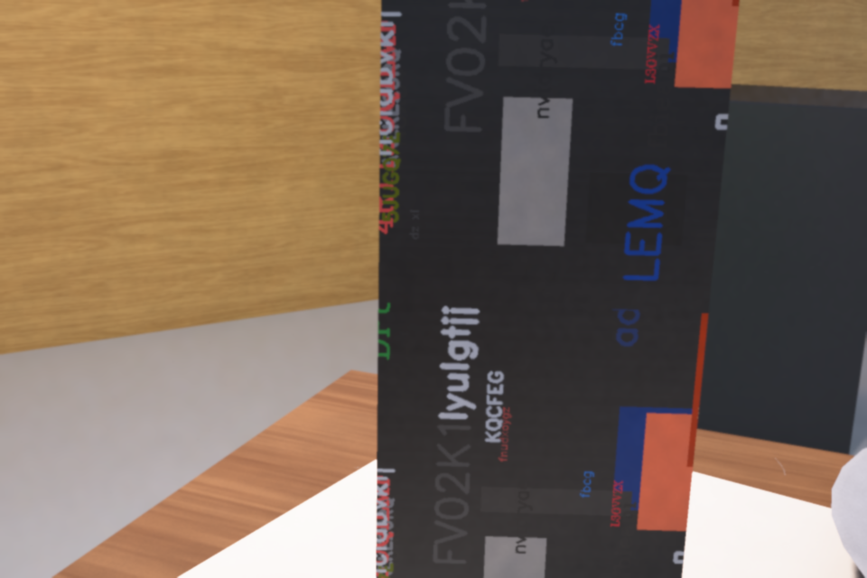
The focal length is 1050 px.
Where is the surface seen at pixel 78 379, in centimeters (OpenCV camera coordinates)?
(-85.1, 21.7, 251.8)

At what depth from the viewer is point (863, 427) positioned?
234.9 centimetres

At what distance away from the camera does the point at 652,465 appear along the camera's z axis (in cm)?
22.9

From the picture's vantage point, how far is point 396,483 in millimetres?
231

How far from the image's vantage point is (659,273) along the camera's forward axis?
0.712ft

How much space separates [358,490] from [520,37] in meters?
0.216

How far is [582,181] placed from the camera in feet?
0.696

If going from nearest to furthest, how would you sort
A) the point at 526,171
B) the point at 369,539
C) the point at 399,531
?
the point at 526,171
the point at 399,531
the point at 369,539

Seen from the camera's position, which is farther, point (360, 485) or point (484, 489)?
point (360, 485)

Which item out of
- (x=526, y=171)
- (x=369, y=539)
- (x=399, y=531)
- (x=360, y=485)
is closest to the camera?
(x=526, y=171)

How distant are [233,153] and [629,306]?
8.980ft

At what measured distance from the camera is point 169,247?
9.307 feet

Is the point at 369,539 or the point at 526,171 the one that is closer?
the point at 526,171

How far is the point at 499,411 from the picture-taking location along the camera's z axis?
226 mm

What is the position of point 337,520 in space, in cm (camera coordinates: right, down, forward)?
(-3.3, 7.8, 35.6)

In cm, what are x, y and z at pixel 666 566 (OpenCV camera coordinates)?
(5.2, 6.2, 23.5)

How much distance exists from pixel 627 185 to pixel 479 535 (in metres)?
0.084

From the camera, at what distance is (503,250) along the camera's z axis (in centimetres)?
21.6

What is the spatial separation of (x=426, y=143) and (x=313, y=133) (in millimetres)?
2817

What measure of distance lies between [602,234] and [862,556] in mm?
149

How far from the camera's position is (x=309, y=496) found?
0.373 meters

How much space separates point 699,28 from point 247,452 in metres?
0.264
